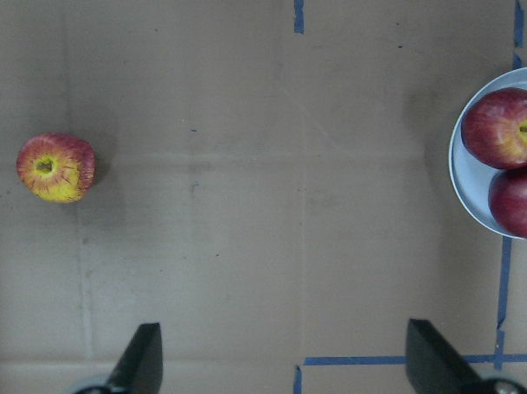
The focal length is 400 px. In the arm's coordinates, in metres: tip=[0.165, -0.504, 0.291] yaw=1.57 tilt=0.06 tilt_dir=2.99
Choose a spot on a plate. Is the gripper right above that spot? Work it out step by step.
Plate: pixel (472, 177)
Going straight down, the gripper lands at: (263, 227)
Offset right in the image ~ 0.227 m
Offset up in the image ~ 0.051 m
Image right, in the arm's axes = (cos(yaw), sin(yaw)) = (cos(1.57), sin(1.57)) = (0.001, 1.000)
Image up, in the arm's axes = (-sin(yaw), cos(yaw)) = (-1.000, 0.001)
Move = offset right * image right + offset up * image up = 0.227 * (0.001, 1.000) + 0.051 * (-1.000, 0.001) = (-0.051, 0.227) m
Target = tip + move = (0.165, -0.504) + (-0.051, 0.227) = (0.114, -0.277) m
Distance to move = sqrt((-0.051)**2 + 0.227**2) = 0.233 m
Lined up (within 0.02 m)? 0.233 >= 0.02, so no
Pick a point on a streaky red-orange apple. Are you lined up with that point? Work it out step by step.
Streaky red-orange apple: pixel (54, 165)
Going straight down, the gripper lands at: (263, 227)
Offset right in the image ~ -0.196 m
Offset up in the image ~ 0.072 m
Image right, in the arm's axes = (cos(yaw), sin(yaw)) = (cos(1.57), sin(1.57)) = (0.001, 1.000)
Image up, in the arm's axes = (-sin(yaw), cos(yaw)) = (-1.000, 0.001)
Move = offset right * image right + offset up * image up = -0.196 * (0.001, 1.000) + 0.072 * (-1.000, 0.001) = (-0.072, -0.196) m
Target = tip + move = (0.165, -0.504) + (-0.072, -0.196) = (0.093, -0.700) m
Distance to move = sqrt((-0.072)**2 + (-0.196)**2) = 0.209 m
Lined up (within 0.02 m)? 0.209 >= 0.02, so no
